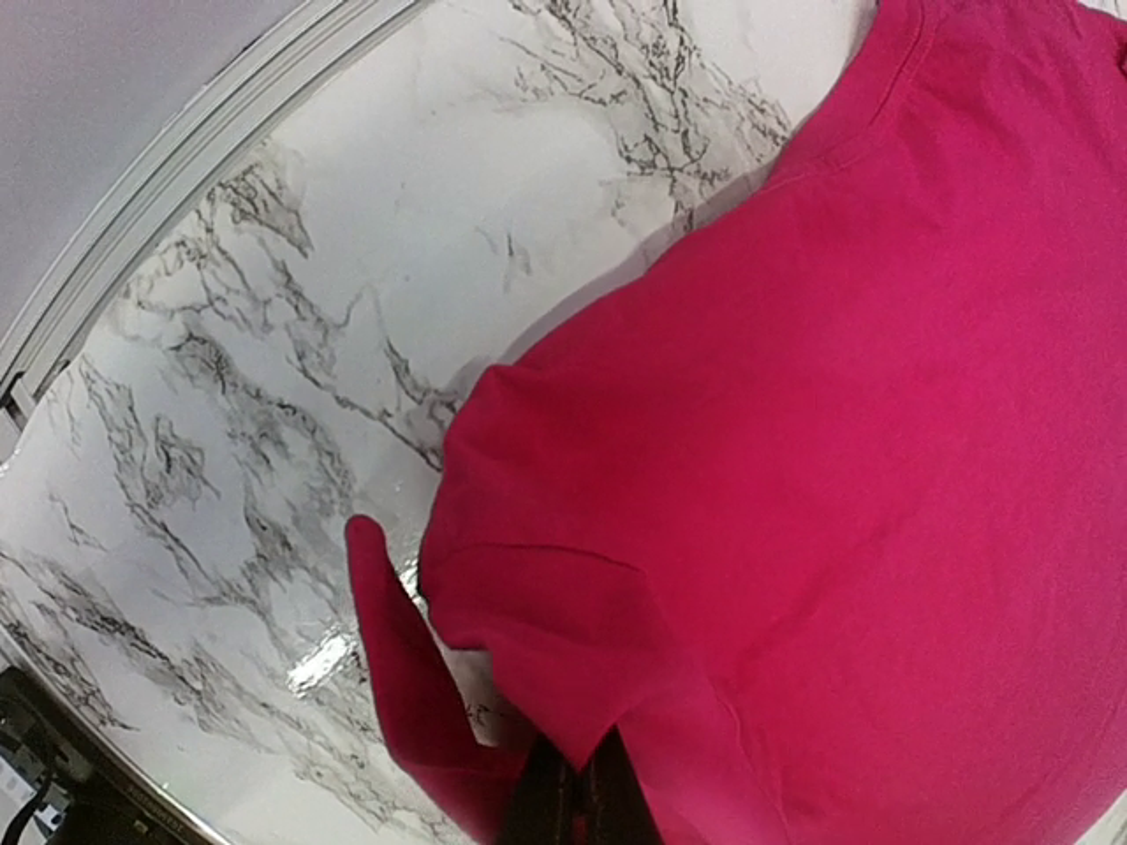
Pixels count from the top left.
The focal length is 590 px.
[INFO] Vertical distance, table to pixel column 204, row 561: 0.0 cm
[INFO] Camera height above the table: 18.8 cm
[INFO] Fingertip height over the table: 10.7 cm
